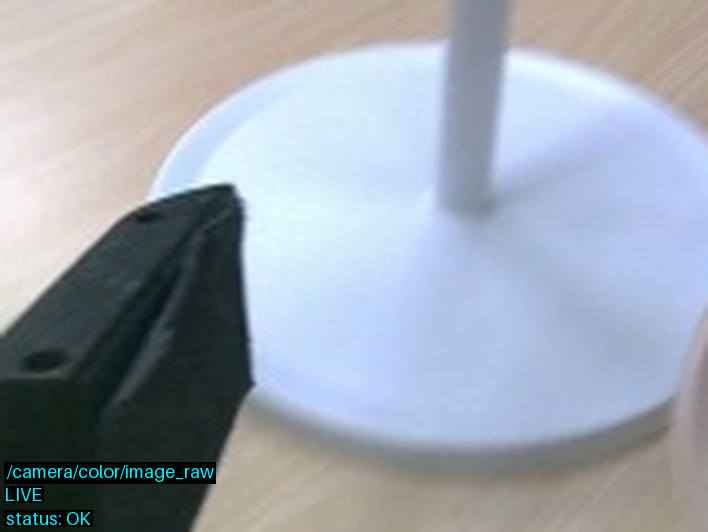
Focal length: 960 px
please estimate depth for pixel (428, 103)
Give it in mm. Looks like 360mm.
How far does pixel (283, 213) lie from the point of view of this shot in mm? Around 313mm.
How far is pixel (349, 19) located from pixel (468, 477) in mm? 247mm
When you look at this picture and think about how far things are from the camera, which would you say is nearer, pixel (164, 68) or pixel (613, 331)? Pixel (613, 331), it seems.
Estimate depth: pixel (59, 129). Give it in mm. Somewhere near 366mm.
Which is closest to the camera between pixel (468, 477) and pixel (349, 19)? It's pixel (468, 477).
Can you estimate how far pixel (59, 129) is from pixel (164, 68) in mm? Straight line: 55mm.
